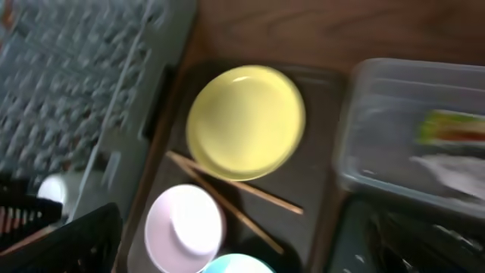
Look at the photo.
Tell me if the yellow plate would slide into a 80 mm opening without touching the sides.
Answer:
no
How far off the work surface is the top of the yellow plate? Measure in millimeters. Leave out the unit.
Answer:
20
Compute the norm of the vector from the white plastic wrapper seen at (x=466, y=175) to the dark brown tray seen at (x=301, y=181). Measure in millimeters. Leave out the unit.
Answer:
182
